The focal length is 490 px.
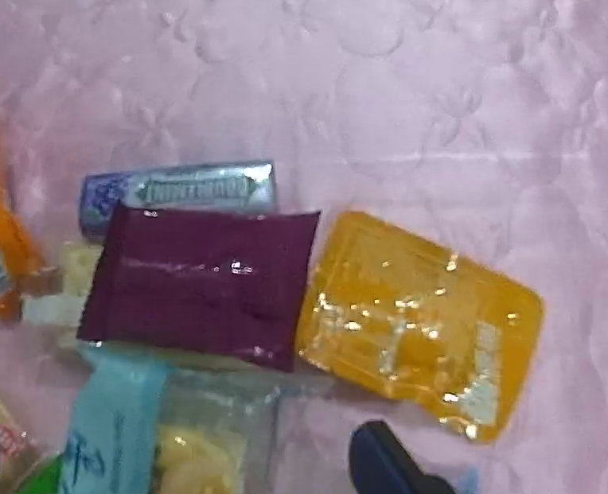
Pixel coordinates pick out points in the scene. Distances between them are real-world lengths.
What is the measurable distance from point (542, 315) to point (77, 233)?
0.195 m

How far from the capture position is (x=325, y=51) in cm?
23.1

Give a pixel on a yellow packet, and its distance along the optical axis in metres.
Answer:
(418, 323), 0.171 metres

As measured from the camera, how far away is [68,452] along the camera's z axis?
4.96 inches

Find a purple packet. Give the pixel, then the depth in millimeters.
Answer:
[204, 283], 160 millimeters

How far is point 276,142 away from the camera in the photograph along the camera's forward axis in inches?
8.24

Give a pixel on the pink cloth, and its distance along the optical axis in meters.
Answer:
(490, 84), 0.222 meters

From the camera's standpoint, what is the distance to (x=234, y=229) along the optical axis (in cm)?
16.9

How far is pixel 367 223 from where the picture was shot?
187 millimetres

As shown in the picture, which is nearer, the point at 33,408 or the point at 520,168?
the point at 33,408

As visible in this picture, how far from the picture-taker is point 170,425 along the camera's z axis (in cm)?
13.3

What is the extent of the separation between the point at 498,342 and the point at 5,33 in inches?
12.96

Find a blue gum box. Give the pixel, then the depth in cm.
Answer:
(180, 188), 17.9 cm

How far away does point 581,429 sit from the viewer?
0.160 m

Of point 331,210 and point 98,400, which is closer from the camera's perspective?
point 98,400

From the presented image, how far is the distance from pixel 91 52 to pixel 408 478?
257 mm

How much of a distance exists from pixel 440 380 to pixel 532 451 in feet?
0.159

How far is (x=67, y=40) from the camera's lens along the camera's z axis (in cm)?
24.7

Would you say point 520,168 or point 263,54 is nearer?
point 520,168

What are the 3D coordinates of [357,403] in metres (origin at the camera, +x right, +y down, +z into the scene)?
(0.021, 0.054, 0.166)

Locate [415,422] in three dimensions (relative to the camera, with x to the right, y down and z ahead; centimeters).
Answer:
(4.2, 6.0, 16.3)
